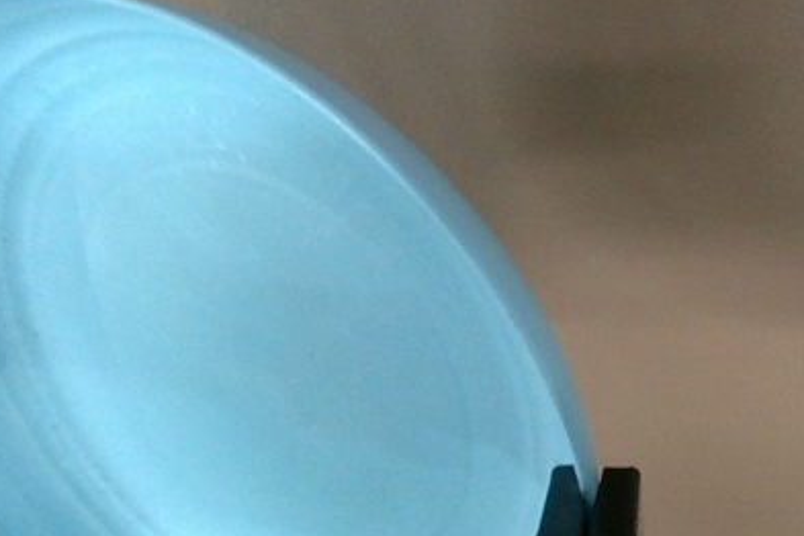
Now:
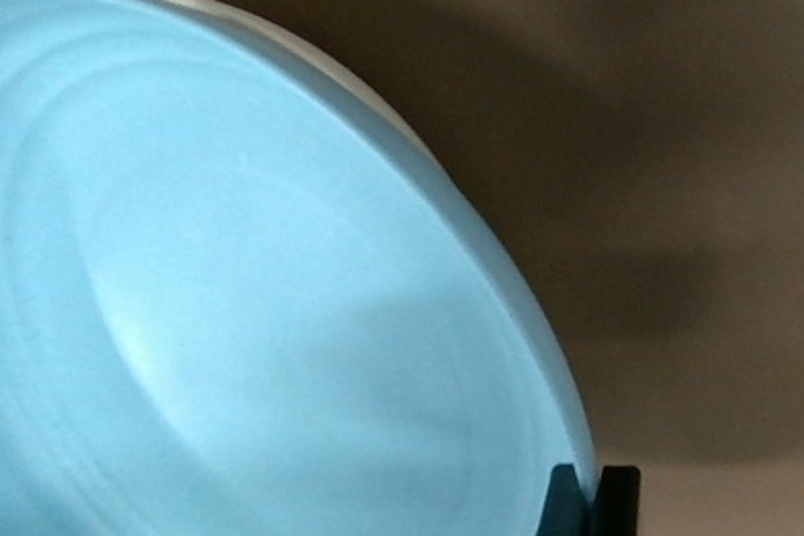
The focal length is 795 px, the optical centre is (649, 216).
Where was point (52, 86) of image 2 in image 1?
moved
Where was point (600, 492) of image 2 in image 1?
on the gripper
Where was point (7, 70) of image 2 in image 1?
moved
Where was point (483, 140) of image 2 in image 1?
out of view
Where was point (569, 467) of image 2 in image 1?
on the gripper
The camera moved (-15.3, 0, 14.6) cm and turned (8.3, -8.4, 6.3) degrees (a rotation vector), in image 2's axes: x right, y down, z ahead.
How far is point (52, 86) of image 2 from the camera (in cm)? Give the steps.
Match in image 1: it moved, so can't triangulate
Depth by eye ≈ 16.8 cm
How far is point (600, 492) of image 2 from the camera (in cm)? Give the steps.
Match in image 1: it moves with the camera, so can't triangulate
Depth by eye ≈ 14.5 cm
